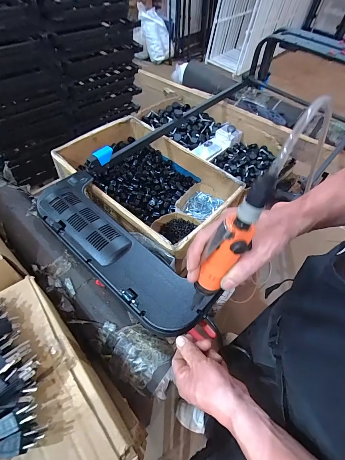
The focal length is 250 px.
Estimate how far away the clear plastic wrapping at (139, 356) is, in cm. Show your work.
Endpoints: (98, 333), (172, 378)
Physical span ≈ 16.6 cm
Span in pixels = √((172 - 98)² + (378 - 333)²) = 87 px
Distance = focal length · physical span / span in pixels = 250 · 16.6 / 87 = 47.7 cm
